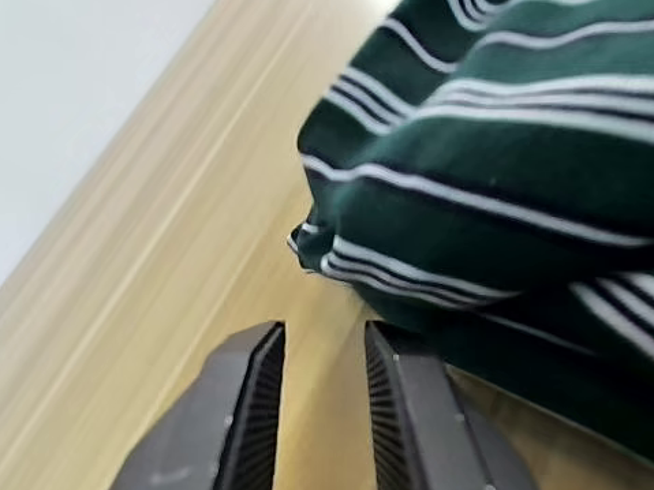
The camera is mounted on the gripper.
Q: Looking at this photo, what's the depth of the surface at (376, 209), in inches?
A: 3.3 in
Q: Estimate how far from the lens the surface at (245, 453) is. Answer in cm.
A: 5.8 cm
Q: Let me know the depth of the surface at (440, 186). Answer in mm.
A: 76 mm
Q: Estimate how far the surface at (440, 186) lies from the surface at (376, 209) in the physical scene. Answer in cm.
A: 1.4 cm
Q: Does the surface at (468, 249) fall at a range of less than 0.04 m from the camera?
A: no
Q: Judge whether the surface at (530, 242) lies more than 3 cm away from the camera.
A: yes
